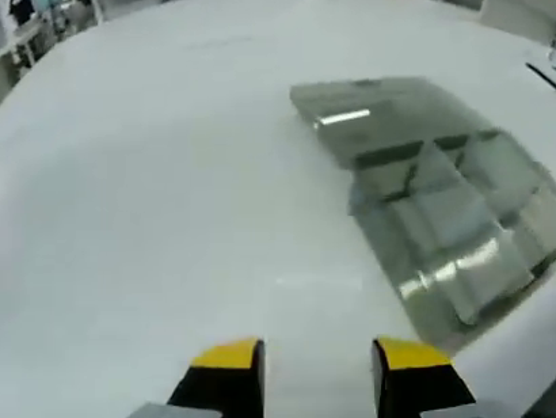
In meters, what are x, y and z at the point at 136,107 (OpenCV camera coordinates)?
(-0.175, -0.121, 0.305)

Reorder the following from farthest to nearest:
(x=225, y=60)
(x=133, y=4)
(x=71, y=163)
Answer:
(x=133, y=4) > (x=225, y=60) > (x=71, y=163)

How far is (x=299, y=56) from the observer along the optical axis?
368 mm

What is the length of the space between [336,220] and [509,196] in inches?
6.53

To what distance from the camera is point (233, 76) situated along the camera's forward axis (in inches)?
13.14

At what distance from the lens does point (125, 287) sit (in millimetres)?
171

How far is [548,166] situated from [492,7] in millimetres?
961

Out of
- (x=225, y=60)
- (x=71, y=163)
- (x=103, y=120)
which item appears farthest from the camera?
(x=225, y=60)

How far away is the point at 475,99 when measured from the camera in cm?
30.9

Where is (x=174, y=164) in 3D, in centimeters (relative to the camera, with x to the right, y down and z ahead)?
(-9.1, -3.8, 23.8)

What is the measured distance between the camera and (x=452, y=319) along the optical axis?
0.351ft

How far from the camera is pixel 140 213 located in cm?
20.8

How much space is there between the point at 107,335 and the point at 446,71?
1.719 feet

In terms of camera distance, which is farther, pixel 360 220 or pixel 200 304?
pixel 360 220

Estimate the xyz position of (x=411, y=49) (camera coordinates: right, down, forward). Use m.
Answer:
(0.224, -0.283, 0.410)

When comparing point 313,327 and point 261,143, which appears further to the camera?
point 261,143

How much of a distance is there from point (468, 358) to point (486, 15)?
119.8cm

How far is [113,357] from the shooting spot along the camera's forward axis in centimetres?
14.1

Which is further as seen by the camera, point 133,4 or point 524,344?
point 133,4

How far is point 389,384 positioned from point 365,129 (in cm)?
19.6

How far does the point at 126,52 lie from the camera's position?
0.453 m

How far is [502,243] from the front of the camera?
120 millimetres

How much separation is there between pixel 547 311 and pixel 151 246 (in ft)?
0.982
